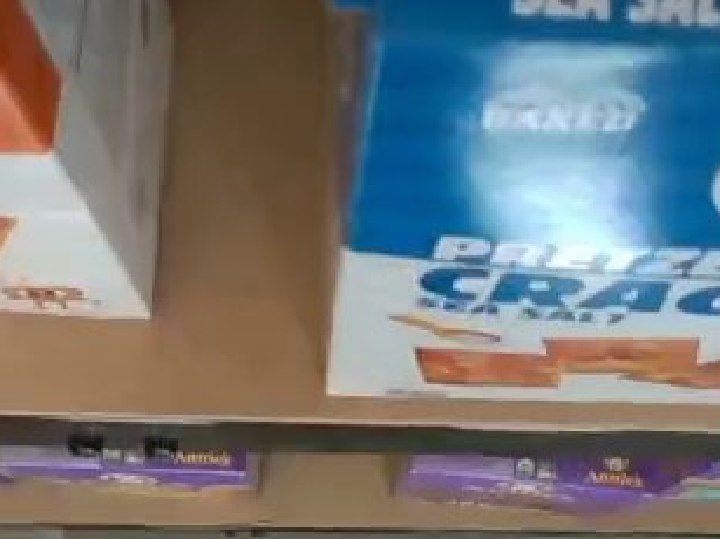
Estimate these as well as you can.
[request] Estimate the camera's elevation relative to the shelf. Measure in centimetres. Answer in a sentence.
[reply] The camera is 33.1 centimeters above the shelf.
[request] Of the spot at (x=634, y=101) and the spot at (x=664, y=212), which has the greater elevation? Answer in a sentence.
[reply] The one that's higher is the spot at (x=634, y=101).
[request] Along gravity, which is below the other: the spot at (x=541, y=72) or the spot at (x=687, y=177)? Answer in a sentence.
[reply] The one that's lower is the spot at (x=687, y=177).
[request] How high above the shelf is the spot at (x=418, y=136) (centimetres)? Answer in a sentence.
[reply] Measured up from the shelf, the spot at (x=418, y=136) is at 18.1 centimeters.
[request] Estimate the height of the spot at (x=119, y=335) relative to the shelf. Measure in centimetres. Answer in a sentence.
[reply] Relative to the shelf, the height of the spot at (x=119, y=335) is 0.0 centimeters.
